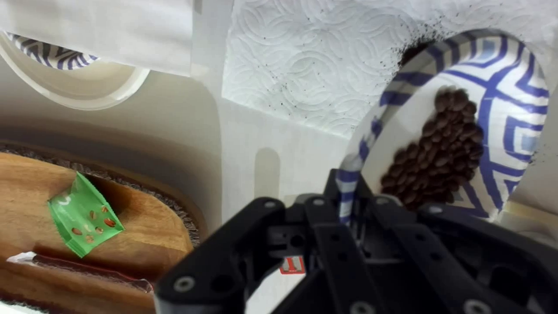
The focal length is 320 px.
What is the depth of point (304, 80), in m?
0.313
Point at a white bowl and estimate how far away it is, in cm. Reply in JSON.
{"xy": [92, 87], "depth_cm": 35.6}
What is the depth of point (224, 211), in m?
0.394
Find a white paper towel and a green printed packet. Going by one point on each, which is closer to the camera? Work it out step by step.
White paper towel: pixel (314, 49), depth ≈ 30.0 cm
Green printed packet: pixel (88, 223), depth ≈ 39.9 cm
Depths: 30.0 < 39.9
Answer: white paper towel
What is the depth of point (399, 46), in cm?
28.2
